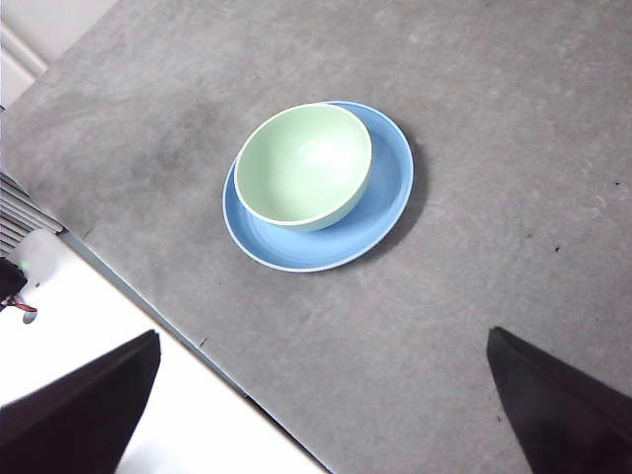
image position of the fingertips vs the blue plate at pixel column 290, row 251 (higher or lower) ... lower
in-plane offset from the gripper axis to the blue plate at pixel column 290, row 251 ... left by 3.3 cm / down by 10.2 cm
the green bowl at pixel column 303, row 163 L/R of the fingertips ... left
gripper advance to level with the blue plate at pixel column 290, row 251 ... 30.1 cm
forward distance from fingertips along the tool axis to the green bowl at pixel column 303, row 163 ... 36.4 cm
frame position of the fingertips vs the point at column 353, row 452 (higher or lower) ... higher
